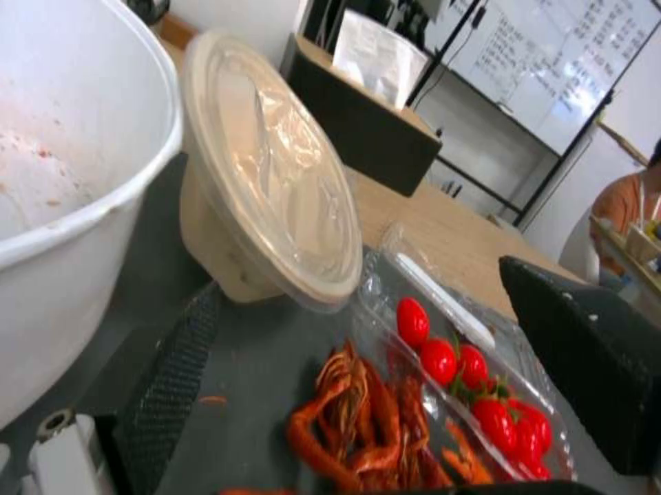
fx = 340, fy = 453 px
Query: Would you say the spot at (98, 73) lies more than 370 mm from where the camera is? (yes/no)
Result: no
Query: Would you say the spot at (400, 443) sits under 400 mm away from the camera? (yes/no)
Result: yes
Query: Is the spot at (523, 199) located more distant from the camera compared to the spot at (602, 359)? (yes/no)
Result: yes
